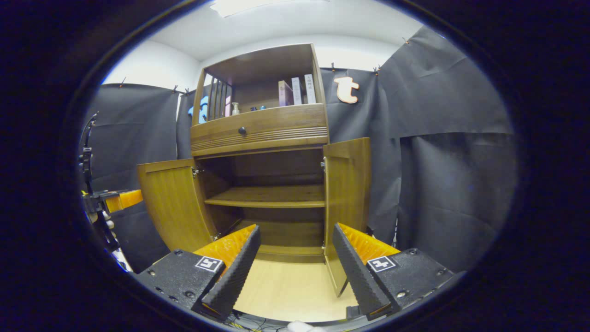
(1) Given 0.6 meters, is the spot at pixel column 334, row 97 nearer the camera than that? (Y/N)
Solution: N.
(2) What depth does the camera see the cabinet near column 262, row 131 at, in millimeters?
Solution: I'd say 482 millimeters.
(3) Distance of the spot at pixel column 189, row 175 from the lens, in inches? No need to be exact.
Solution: I'd estimate 20 inches.
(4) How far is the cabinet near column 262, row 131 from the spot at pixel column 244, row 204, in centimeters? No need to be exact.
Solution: approx 33 centimeters
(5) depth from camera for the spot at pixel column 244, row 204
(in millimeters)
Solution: It's 545 millimeters away.
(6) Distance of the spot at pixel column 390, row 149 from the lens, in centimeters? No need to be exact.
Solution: Depth: 96 centimeters.
